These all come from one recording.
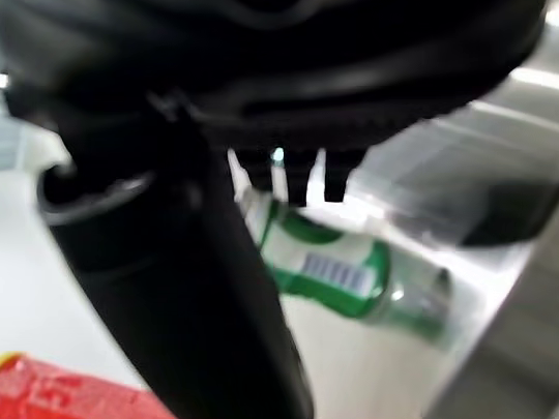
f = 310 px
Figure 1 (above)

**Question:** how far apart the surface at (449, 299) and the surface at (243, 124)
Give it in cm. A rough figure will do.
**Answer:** The real-world distance between the surface at (449, 299) and the surface at (243, 124) is approximately 15 centimeters.

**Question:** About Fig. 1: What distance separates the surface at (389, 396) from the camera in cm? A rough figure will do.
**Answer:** From the lens, the surface at (389, 396) is about 18 centimeters away.

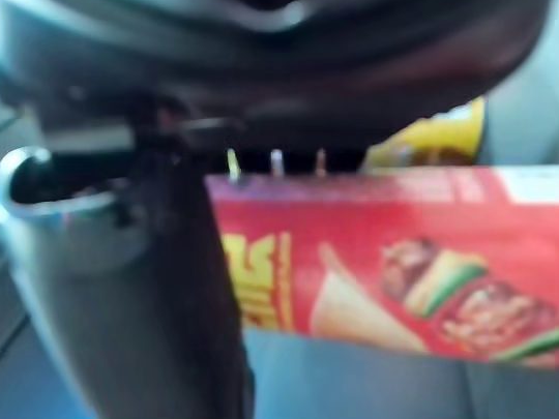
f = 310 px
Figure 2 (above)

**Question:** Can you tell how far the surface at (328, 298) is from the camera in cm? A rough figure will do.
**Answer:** The distance between the lens and the surface at (328, 298) is 9 centimeters.

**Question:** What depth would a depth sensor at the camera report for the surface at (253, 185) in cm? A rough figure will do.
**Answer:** The distance from the camera to the surface at (253, 185) comes out to 9 centimeters.

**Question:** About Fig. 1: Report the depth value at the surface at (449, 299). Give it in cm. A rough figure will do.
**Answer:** The image puts the surface at (449, 299) at a depth of 16 centimeters.

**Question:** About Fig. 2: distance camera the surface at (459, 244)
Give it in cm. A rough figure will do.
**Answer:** The camera sees the surface at (459, 244) at a depth of 8 centimeters.

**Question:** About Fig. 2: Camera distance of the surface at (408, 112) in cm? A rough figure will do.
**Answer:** The camera sees the surface at (408, 112) at a depth of 6 centimeters.

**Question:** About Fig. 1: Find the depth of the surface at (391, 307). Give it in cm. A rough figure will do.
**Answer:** The camera is separated from the surface at (391, 307) by 14 centimeters.

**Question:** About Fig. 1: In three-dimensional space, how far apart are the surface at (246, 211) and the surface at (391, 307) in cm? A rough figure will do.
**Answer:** A straight line from the surface at (246, 211) to the surface at (391, 307) would be 8 centimeters long.

